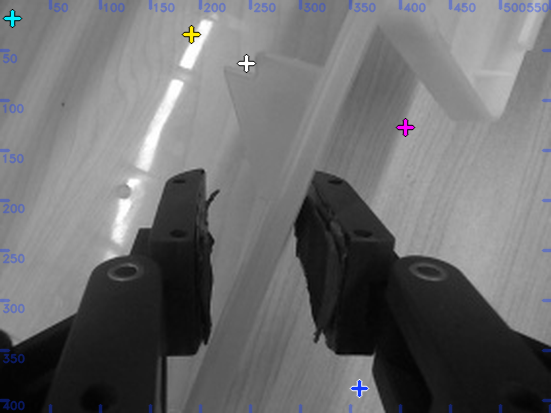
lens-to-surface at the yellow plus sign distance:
18.6 centimeters
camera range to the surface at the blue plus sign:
15.3 centimeters
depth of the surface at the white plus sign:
18.2 centimeters
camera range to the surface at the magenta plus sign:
17.4 centimeters
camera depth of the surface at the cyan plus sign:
19.1 centimeters
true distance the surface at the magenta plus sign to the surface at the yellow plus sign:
10.0 centimeters
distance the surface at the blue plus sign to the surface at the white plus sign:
13.6 centimeters
